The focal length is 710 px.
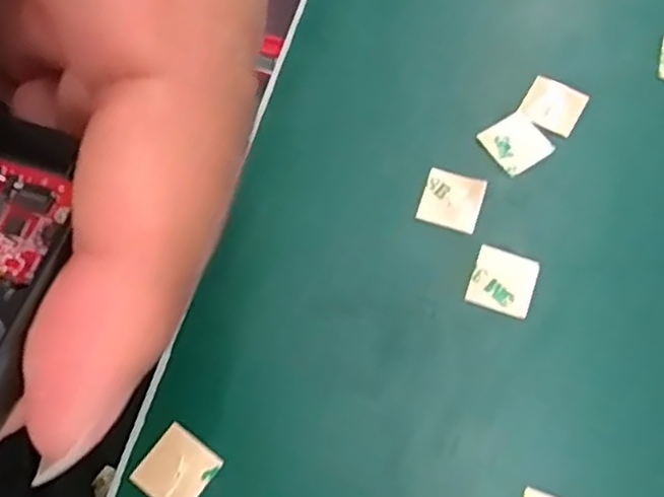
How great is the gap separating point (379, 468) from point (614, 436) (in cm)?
5.4

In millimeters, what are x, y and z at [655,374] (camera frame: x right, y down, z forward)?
(76, 30, 165)

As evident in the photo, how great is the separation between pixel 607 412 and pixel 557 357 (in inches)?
0.64

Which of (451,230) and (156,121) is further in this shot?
(451,230)

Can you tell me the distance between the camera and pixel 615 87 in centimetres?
19.6

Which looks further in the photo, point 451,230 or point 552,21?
point 552,21

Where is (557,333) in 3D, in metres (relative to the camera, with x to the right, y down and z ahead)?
(0.055, 0.020, 0.170)

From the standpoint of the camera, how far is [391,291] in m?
0.17

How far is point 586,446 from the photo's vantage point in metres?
0.16

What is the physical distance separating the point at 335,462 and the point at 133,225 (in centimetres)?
9.9

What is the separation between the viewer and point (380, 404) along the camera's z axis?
6.33 inches

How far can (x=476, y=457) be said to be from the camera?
0.16 m

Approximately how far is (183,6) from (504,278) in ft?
0.40

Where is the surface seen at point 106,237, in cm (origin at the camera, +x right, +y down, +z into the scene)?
(-2.4, -0.1, 7.5)

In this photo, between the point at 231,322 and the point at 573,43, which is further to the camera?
the point at 573,43

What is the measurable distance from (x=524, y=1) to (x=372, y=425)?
133mm

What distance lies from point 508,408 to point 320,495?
47mm

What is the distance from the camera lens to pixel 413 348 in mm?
167

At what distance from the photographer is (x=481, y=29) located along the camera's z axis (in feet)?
0.68

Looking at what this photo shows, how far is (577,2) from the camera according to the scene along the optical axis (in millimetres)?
207

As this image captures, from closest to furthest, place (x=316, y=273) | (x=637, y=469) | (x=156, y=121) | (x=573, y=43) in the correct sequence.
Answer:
(x=156, y=121) < (x=637, y=469) < (x=316, y=273) < (x=573, y=43)

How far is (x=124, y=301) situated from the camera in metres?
0.08

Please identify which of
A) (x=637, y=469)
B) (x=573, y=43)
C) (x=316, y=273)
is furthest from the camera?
(x=573, y=43)
